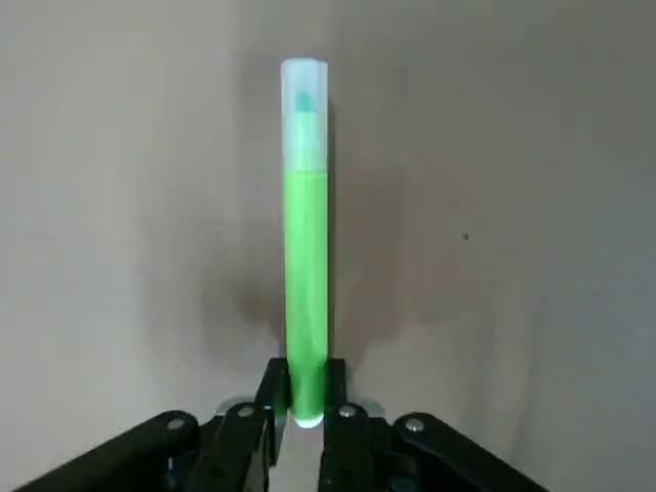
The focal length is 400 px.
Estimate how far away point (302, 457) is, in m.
0.174
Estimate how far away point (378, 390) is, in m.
0.165
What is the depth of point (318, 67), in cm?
12.1
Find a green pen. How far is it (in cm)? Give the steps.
Pixel: (306, 267)
Opposite edges: (304, 58), (307, 427)
Apparent size = sqrt((307 - 304)**2 + (427 - 58)**2) = 369 px
Physical size ~ 12.4 cm
Distance = focal length * physical size / apparent size = 400 * 12.4 / 369 = 13.4 cm
